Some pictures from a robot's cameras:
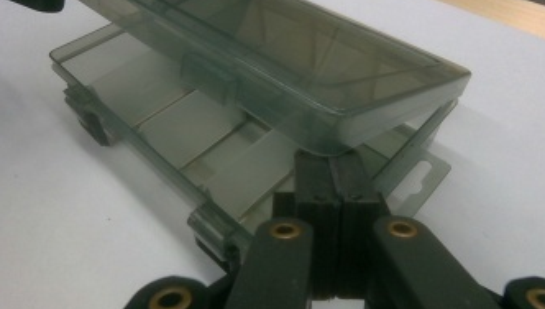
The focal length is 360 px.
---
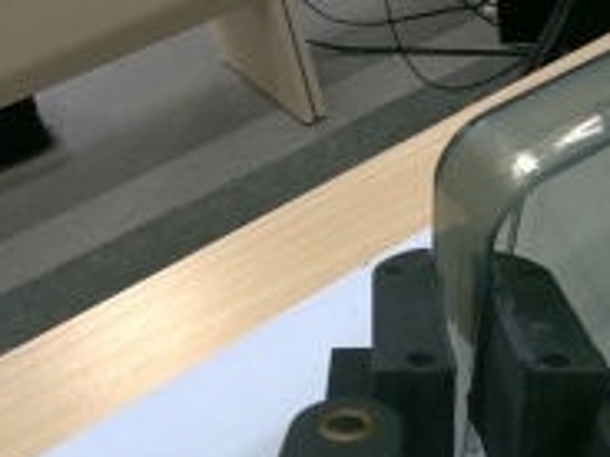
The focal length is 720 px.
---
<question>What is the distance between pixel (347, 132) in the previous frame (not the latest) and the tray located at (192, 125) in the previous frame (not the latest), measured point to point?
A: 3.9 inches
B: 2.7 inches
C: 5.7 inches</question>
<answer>C</answer>
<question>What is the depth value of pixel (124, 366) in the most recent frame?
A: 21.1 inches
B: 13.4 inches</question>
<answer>B</answer>
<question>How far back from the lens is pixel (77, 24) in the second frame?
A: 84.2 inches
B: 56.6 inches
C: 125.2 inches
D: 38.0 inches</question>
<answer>B</answer>
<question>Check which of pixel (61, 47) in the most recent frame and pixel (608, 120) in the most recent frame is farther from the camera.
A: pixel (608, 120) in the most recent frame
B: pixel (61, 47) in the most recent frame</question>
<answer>B</answer>
